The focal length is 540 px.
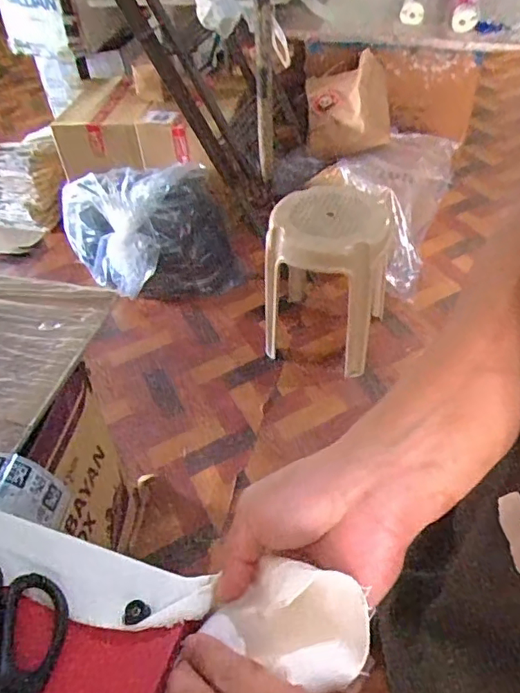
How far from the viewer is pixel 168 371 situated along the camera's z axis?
1641 mm

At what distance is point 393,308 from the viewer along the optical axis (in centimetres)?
180.9

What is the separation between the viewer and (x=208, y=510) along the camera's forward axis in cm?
130.8

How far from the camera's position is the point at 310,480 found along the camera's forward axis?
286 millimetres

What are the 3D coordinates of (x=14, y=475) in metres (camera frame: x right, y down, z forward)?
(-0.383, 0.201, 0.838)

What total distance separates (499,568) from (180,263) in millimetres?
1513

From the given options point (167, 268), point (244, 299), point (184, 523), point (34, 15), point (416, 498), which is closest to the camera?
point (416, 498)

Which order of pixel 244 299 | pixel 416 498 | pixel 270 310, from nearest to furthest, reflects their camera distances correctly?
pixel 416 498
pixel 270 310
pixel 244 299

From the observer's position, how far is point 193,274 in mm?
1762

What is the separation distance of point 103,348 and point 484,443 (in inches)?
60.52

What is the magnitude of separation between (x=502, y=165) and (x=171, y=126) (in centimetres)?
149.7

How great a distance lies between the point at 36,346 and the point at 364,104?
56.45 inches

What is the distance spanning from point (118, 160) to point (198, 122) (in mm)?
564

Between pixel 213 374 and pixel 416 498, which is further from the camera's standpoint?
pixel 213 374

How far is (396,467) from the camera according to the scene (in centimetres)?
28.0

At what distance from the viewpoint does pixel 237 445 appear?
55.84 inches

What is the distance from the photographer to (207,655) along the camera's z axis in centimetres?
27.8

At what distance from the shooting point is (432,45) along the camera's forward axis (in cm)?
190.9

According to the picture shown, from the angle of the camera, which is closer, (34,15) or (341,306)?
(341,306)

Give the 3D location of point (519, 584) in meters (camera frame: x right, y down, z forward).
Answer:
(0.138, 0.127, 0.286)

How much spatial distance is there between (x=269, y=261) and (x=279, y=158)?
64.3 centimetres

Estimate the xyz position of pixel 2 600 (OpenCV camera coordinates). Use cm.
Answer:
(-14.8, 14.6, 30.8)

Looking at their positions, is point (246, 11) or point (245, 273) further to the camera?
point (245, 273)
